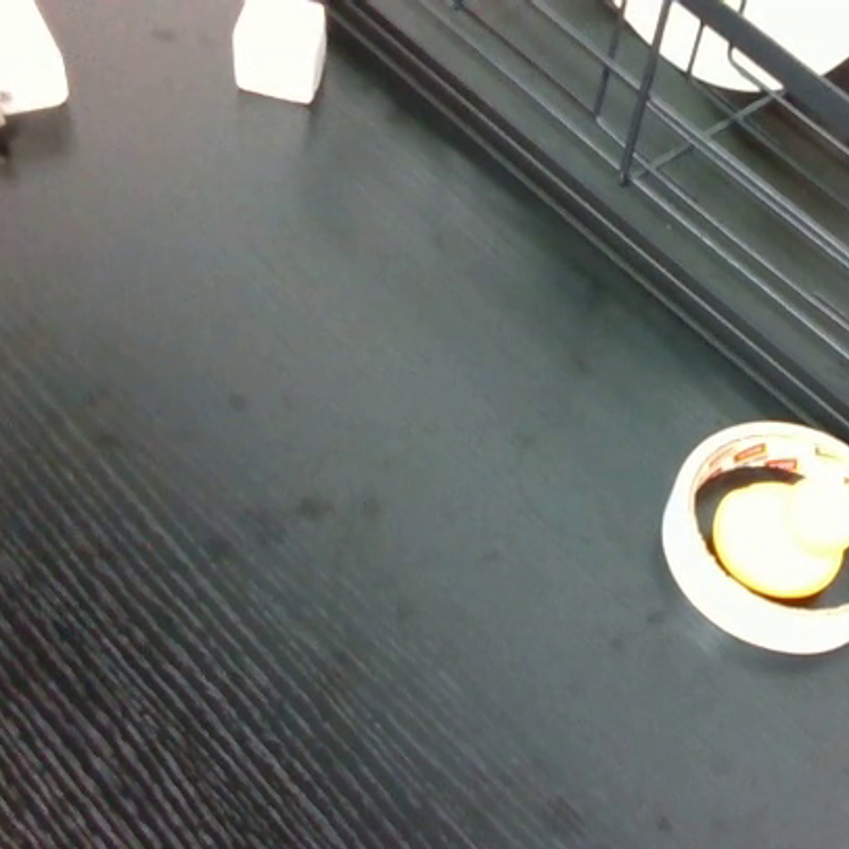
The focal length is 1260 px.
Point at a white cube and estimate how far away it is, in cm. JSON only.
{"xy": [281, 32], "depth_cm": 56.3}
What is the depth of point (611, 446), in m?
0.510
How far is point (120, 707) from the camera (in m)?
0.415
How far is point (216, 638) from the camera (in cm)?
43.4
